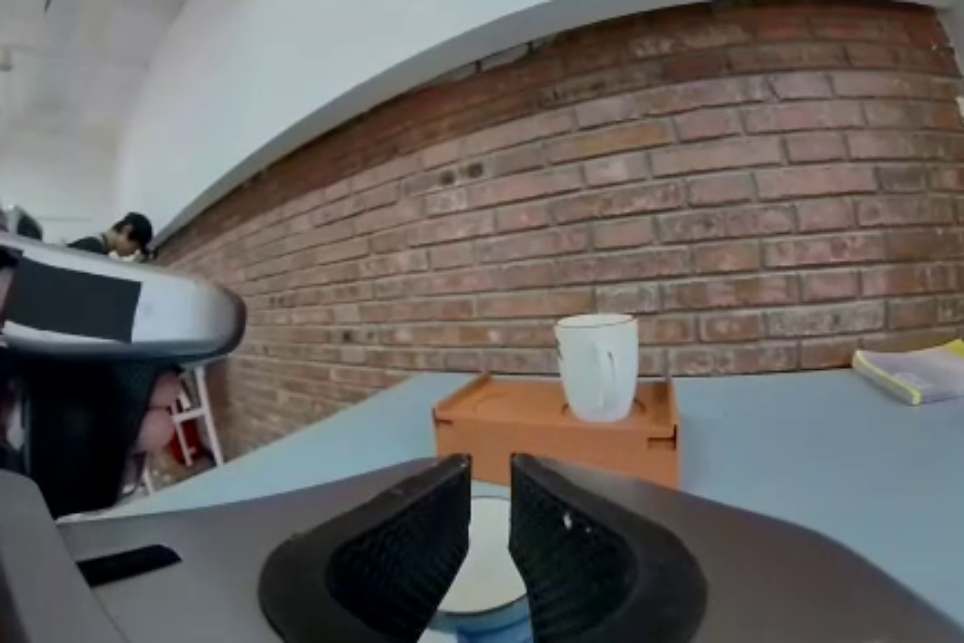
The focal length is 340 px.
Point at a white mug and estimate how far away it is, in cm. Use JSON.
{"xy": [601, 367], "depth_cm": 26.5}
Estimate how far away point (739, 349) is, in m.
0.483
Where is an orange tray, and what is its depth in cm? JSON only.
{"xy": [552, 425], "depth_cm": 28.1}
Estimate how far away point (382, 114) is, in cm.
78.9
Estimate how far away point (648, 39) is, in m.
0.499
